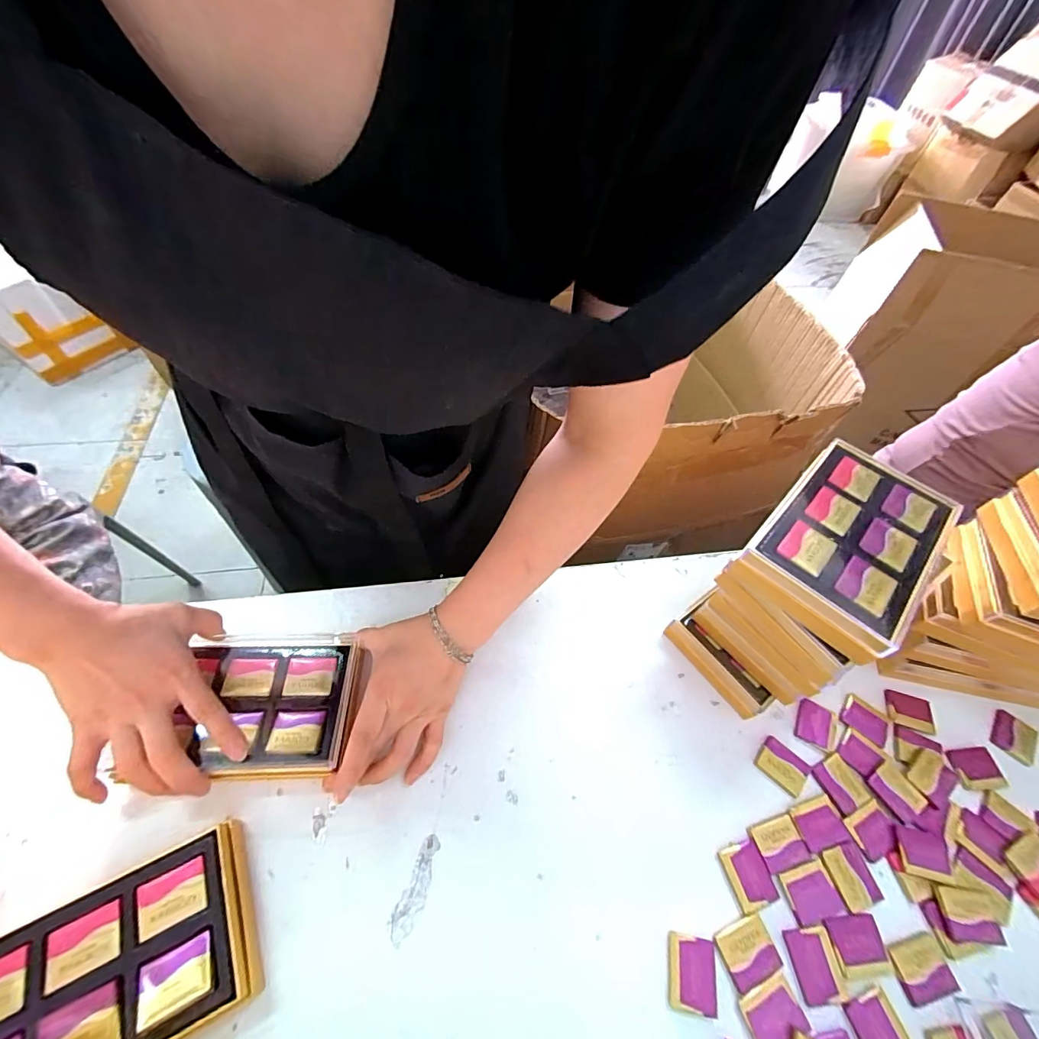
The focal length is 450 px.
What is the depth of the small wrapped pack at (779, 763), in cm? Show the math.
Opposite edges: (759, 748), (806, 784)
Actual span ≈ 5.2 cm
Span in pixels = √((806 − 759)² + (784 − 748)²) = 59 px
Depth = focal length × actual span ÷ span in pixels = 450 × 5.2 ÷ 59 = 39.7 cm
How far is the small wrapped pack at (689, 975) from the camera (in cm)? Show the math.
Opposite edges: (692, 935), (692, 1014)
Actual span ≈ 5.5 cm
Span in pixels = 1014 − 935 = 79 px
Depth = focal length × actual span ÷ span in pixels = 450 × 5.5 ÷ 79 = 31.3 cm
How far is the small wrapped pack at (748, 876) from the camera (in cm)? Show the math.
Opposite edges: (733, 843), (762, 908)
Actual span ≈ 5.5 cm
Span in pixels = √((762 − 733)² + (908 − 843)²) = 71 px
Depth = focal length × actual span ÷ span in pixels = 450 × 5.5 ÷ 71 = 34.9 cm
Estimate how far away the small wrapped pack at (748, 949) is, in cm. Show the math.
Opposite edges: (731, 924), (762, 983)
Actual span ≈ 4.8 cm
Span in pixels = √((762 − 731)² + (983 − 924)²) = 67 px
Depth = focal length × actual span ÷ span in pixels = 450 × 4.8 ÷ 67 = 32.2 cm
